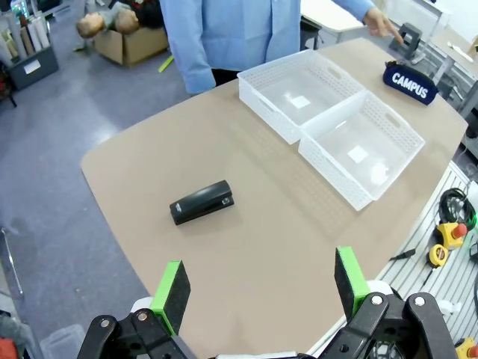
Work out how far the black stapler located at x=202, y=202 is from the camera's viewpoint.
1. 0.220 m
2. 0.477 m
2
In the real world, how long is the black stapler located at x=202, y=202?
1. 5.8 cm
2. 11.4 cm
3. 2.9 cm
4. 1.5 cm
2
